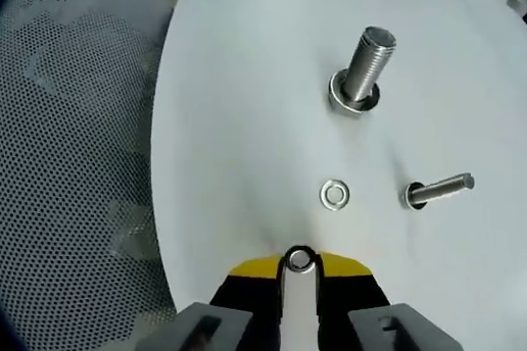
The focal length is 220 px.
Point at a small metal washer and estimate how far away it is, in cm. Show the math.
Position in the image: (332, 185)
Endpoints: (334, 180), (334, 210)
Size in pixels = 210 - 180 = 30 px
True size ≈ 2.0 cm
Depth = focal length * true size / size in pixels = 220 * 2.0 / 30 = 14.7 cm
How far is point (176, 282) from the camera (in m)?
0.119
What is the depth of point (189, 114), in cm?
15.4
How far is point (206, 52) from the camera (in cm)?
17.3
